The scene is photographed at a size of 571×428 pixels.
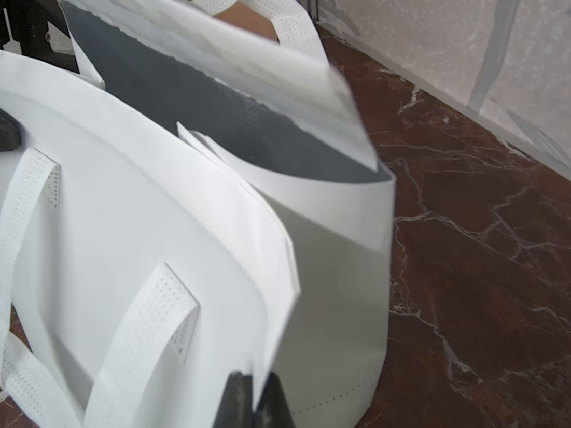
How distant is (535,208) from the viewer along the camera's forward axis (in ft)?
1.239

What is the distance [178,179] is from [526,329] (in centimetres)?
32.0

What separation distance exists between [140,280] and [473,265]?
31.1 cm

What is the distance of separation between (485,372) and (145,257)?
0.279 m

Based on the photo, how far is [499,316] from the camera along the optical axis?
320mm

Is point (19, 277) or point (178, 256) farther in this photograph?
point (19, 277)

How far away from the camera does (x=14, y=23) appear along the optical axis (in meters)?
0.221

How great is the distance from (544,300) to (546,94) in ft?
0.729

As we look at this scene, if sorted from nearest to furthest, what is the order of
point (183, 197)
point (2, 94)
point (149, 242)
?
point (183, 197) < point (149, 242) < point (2, 94)

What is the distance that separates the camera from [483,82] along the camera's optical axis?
0.469m

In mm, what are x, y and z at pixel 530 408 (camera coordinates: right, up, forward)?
(174, -129, 282)

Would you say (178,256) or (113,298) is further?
(113,298)

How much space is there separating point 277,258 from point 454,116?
459 millimetres

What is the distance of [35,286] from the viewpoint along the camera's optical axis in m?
0.180

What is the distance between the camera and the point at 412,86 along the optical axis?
51.6 cm

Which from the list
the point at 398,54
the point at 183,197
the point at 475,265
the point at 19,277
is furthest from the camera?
the point at 398,54

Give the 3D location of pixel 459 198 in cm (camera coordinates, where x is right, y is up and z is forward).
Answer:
(18.3, 1.8, 39.5)

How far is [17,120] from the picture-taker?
0.536 ft

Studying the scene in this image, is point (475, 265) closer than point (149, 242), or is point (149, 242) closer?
point (149, 242)

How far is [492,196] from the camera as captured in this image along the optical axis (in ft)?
1.286

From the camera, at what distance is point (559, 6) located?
1.190 ft

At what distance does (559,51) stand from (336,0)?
0.385 meters

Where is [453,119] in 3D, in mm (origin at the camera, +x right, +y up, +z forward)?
(212, 115, 466)
